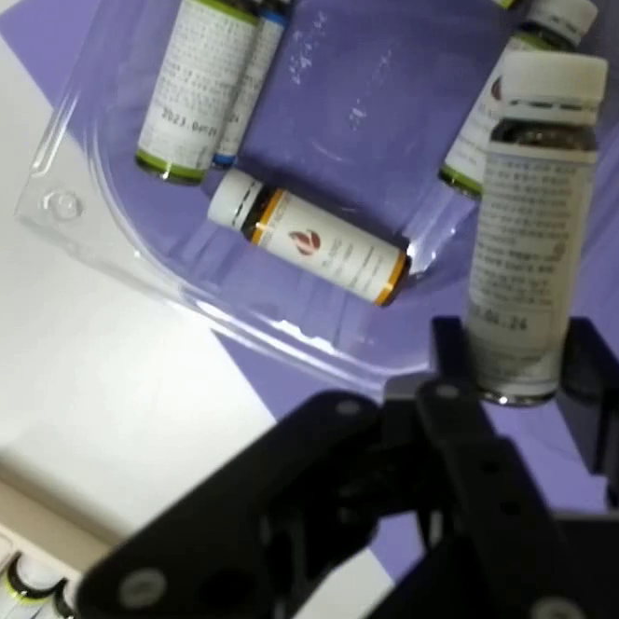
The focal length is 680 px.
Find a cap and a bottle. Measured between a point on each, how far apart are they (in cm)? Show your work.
Cap: pixel (562, 11), depth ≈ 23.3 cm
Bottle: pixel (211, 44), depth ≈ 21.9 cm
Offset in the image plane ≈ 11.7 cm
Depth offset = 23.3 - 21.9 = 1.4 cm
Straight-line distance = sqrt(offset in the image plane^2 + depth offset^2) = sqrt(11.7^2 + 1.4^2) = 11.8 cm
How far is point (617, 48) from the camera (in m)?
0.26
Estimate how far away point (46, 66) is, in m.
0.26
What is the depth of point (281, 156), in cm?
26.5
